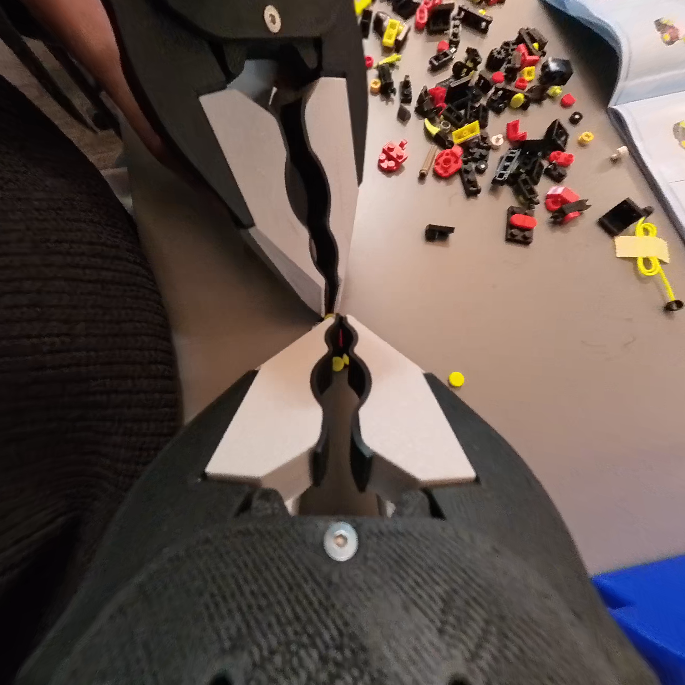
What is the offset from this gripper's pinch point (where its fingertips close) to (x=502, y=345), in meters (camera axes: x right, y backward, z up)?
(0.095, -0.018, -0.016)

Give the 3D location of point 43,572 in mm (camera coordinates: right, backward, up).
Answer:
(-116, -111, -89)

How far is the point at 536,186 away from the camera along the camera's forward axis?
0.197m

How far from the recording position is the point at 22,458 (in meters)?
0.107

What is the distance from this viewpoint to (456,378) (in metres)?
0.162

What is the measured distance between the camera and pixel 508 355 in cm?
16.9

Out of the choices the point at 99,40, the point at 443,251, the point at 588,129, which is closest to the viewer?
the point at 99,40

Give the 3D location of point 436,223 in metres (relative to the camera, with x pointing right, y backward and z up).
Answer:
(0.061, -0.188, 0.078)

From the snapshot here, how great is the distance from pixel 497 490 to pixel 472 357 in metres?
0.117

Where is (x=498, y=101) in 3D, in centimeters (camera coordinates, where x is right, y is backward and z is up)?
(11.3, -20.8, 17.5)

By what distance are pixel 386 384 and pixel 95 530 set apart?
0.143 metres

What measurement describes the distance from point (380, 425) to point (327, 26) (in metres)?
0.138

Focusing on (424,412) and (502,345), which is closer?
(424,412)

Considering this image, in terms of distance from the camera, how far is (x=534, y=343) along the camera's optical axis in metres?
0.171

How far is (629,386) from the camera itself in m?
0.167

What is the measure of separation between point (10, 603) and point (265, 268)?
0.173 m

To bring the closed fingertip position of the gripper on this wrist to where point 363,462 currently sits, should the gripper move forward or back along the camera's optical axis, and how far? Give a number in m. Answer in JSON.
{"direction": "back", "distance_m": 0.079}

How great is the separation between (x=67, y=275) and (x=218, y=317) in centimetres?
6.5

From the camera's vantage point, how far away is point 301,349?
10.5 centimetres

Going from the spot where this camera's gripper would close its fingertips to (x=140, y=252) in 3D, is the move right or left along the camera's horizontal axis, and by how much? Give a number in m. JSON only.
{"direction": "left", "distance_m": 0.112}

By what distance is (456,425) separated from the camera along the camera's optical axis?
0.076 m

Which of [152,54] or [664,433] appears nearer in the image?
[152,54]

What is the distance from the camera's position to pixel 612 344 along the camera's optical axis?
173mm

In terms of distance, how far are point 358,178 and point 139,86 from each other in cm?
8.5

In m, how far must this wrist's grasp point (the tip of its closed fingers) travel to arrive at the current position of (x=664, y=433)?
0.192

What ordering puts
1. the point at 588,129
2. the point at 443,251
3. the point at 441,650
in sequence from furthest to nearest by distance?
the point at 588,129 > the point at 443,251 > the point at 441,650

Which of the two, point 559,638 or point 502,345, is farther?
point 502,345
